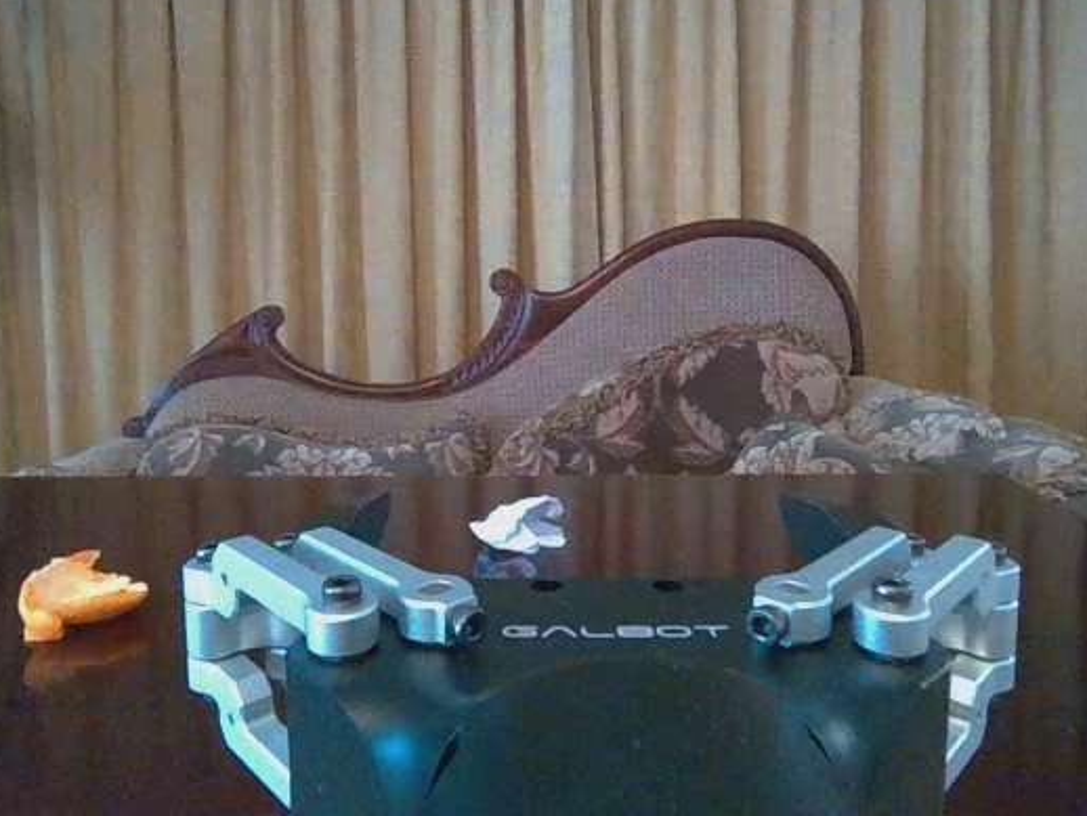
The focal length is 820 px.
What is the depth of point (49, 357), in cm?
241.5
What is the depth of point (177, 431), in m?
1.661
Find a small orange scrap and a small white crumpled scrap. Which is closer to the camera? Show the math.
Small orange scrap: at (78, 592), depth ≈ 43.4 cm
Small white crumpled scrap: at (519, 525), depth ≈ 52.7 cm
Depths: 43.4 < 52.7
Answer: small orange scrap
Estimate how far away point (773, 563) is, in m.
0.524
